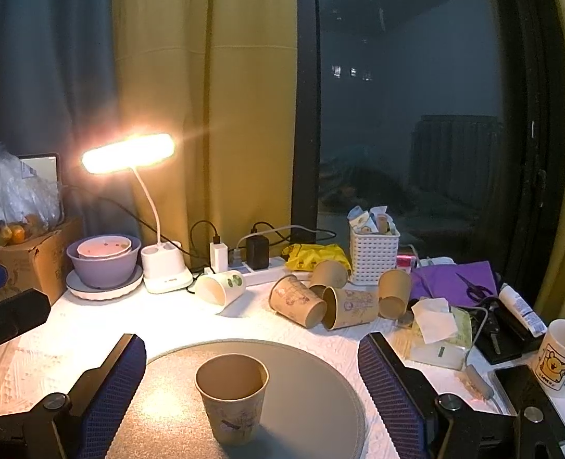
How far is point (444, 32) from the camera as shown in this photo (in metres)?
0.77

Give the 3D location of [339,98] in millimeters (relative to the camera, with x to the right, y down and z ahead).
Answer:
(142, -317, 724)

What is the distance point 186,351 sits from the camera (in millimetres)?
440

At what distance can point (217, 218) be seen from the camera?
2.242 feet

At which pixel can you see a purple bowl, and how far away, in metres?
(103, 265), 0.543 metres

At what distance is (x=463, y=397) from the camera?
33.8cm

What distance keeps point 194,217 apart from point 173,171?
0.385ft

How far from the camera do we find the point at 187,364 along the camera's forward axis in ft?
1.35

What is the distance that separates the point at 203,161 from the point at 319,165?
0.28m

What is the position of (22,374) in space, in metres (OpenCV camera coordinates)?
(-0.374, 0.209, 0.314)

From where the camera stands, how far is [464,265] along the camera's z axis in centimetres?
64.3

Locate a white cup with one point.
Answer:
[220,290]

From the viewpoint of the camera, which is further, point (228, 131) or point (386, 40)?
point (386, 40)

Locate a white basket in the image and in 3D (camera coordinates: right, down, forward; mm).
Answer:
(375, 254), at (195, 51, 653)

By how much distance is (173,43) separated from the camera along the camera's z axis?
516mm

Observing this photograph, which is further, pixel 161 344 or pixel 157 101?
pixel 157 101

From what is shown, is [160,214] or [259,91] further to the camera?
[160,214]

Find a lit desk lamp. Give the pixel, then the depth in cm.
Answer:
(127, 153), 46.9 cm

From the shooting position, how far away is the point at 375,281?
666mm

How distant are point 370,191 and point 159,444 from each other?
75.1 cm

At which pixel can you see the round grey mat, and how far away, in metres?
(309, 444), 0.289 metres

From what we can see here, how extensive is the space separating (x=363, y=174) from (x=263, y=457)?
0.70 metres
